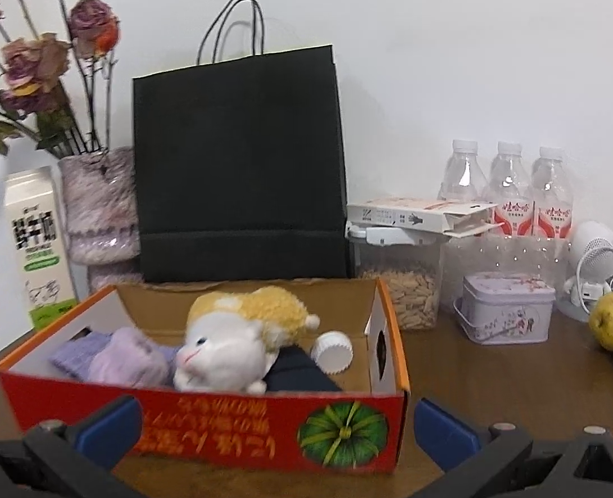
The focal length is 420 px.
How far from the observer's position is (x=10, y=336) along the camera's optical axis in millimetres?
708

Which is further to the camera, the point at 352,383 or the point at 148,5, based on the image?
the point at 148,5

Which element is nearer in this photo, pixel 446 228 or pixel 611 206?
pixel 446 228

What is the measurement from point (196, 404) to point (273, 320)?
0.105 m

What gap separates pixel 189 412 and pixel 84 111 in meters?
0.472

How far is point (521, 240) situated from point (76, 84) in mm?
642

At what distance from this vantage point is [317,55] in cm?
40.0

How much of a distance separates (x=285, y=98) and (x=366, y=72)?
6.07 inches

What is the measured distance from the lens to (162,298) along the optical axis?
47.8cm

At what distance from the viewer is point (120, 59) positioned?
21.46 inches

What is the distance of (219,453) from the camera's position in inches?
10.19

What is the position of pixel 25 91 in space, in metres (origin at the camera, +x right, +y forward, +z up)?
(-0.301, 0.361, 0.185)

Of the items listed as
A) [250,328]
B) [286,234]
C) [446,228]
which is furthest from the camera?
[286,234]

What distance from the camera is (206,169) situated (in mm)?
461

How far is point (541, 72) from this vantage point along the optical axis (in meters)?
0.473

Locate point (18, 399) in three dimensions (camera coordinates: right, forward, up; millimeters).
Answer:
(-238, 269, -118)

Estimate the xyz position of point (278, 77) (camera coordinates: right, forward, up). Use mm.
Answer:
(-27, 419, 183)

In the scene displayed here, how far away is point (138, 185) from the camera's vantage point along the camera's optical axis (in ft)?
1.570

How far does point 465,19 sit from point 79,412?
2.019 ft

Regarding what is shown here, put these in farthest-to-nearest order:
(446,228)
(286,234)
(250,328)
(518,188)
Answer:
1. (518,188)
2. (286,234)
3. (446,228)
4. (250,328)

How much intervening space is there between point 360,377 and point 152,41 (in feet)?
1.753

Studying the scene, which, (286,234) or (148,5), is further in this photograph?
(148,5)

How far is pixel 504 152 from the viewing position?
0.487 meters
